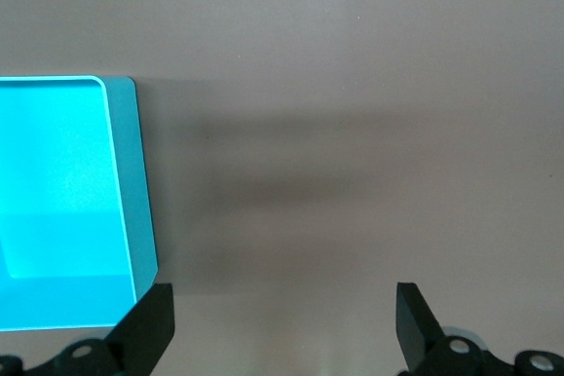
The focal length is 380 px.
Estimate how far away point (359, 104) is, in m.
0.52
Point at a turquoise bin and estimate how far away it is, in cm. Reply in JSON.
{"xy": [76, 263], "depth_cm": 56.9}
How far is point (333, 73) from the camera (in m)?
0.51
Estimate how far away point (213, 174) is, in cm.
53.9
